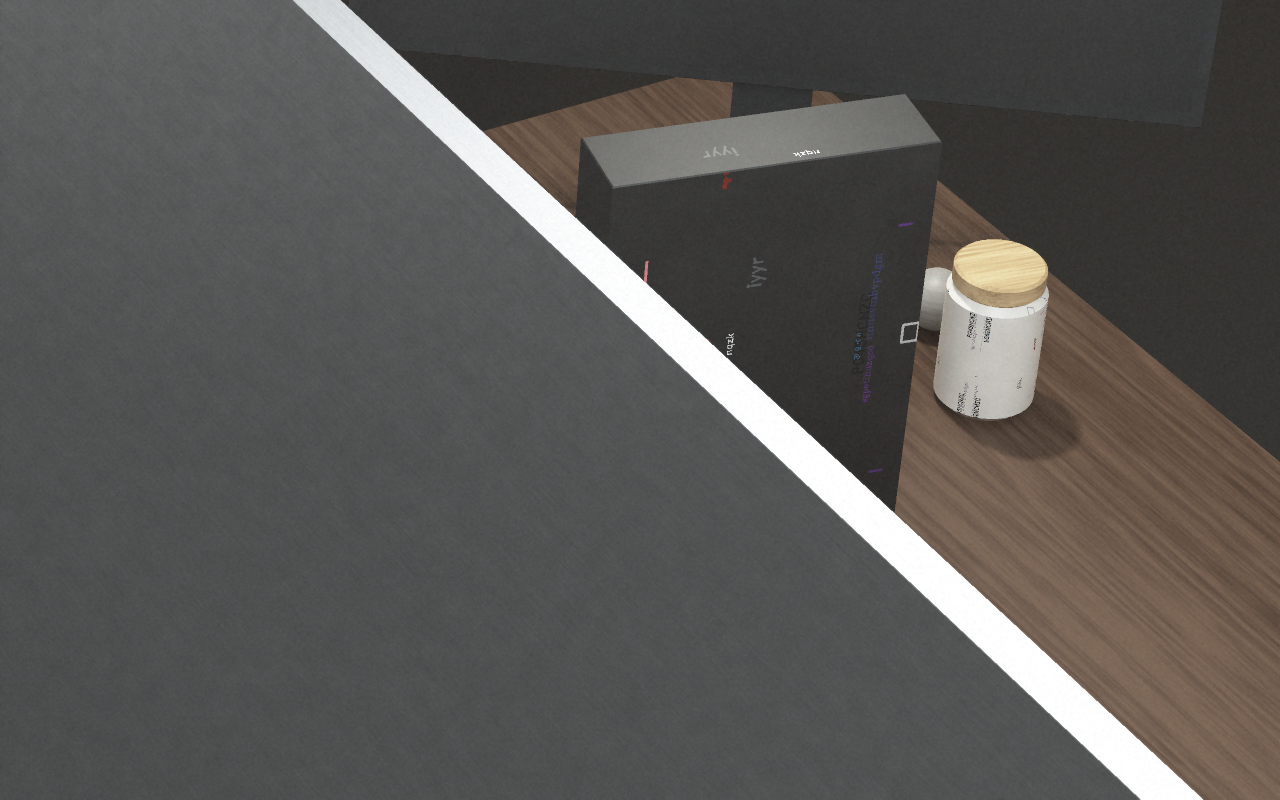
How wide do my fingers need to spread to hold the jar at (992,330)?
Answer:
approximately 0.07 m
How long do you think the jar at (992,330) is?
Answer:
approximately 0.12 m
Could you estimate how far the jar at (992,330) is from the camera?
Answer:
approximately 2.63 m
